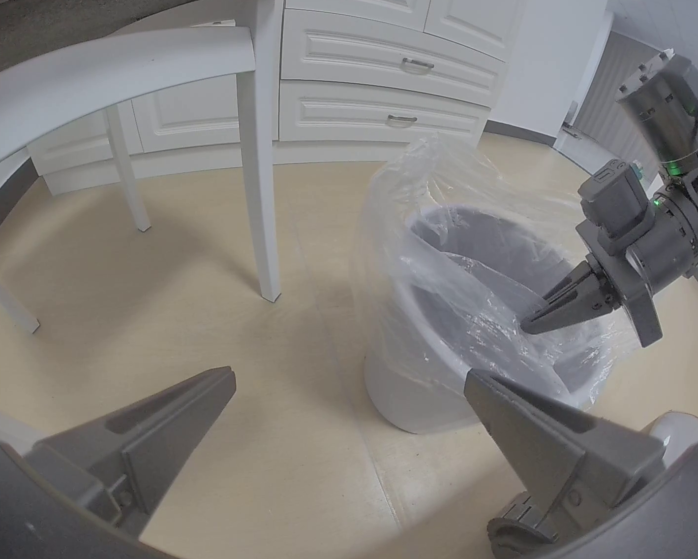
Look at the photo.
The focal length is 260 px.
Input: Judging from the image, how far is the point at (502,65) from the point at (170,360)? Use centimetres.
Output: 123.0 centimetres
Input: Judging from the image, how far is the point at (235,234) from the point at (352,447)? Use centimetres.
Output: 45.7 centimetres
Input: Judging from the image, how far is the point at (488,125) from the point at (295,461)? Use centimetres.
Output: 201.0 centimetres
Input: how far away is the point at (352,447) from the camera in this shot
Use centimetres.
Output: 30.8 centimetres
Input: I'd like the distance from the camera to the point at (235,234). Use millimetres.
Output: 520 millimetres
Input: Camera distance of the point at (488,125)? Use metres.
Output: 1.437 metres
